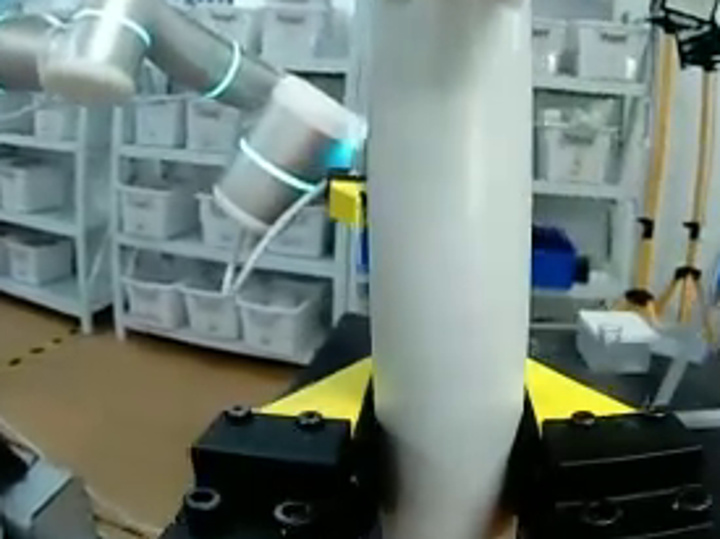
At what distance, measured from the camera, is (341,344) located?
925 mm

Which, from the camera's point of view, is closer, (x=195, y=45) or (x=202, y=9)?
(x=195, y=45)

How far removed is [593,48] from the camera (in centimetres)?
188.3

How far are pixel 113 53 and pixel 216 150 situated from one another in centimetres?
173.5

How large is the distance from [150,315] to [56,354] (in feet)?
1.723

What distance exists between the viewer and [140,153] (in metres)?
2.369

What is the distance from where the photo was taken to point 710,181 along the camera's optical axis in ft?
7.657

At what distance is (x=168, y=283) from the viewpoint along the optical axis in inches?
99.49

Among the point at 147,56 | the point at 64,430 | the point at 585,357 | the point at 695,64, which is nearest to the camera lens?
the point at 147,56

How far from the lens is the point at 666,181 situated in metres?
2.379

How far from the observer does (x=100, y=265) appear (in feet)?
9.077

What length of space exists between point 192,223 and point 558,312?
1.835 meters

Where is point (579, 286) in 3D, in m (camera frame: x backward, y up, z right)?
(-2.148, -0.089, 0.893)

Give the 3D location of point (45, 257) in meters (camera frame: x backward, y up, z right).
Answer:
(-2.820, -0.015, -1.813)

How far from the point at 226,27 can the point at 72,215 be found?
1.402m

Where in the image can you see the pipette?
[446,310]

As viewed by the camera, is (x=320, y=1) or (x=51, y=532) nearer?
(x=51, y=532)

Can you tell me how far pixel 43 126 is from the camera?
2.457 meters
